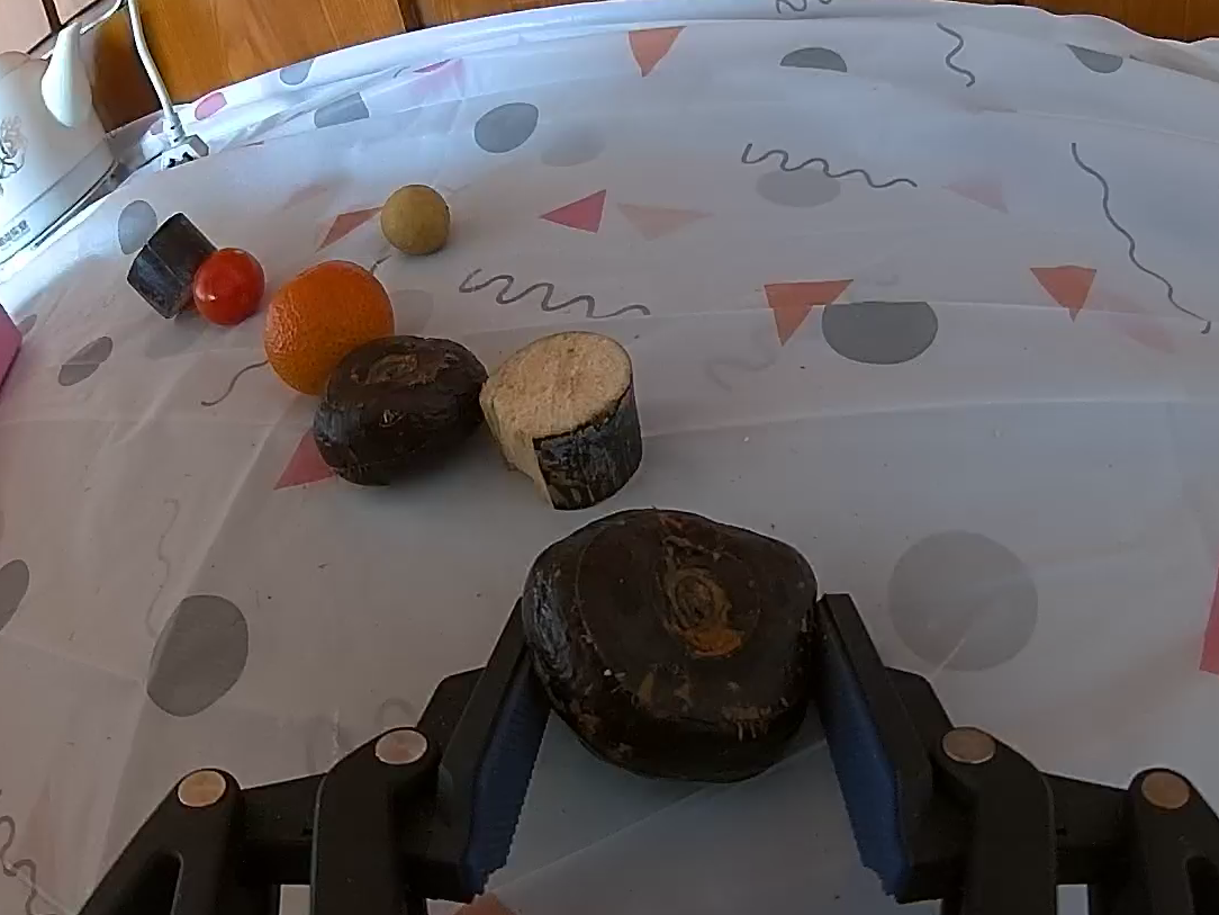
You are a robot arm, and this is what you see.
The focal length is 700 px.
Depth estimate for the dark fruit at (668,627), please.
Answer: 10.0 centimetres
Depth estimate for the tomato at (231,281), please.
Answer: 20.6 centimetres
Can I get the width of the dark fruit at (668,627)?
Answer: 4.4 centimetres
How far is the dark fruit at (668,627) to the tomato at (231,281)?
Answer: 20.7 centimetres
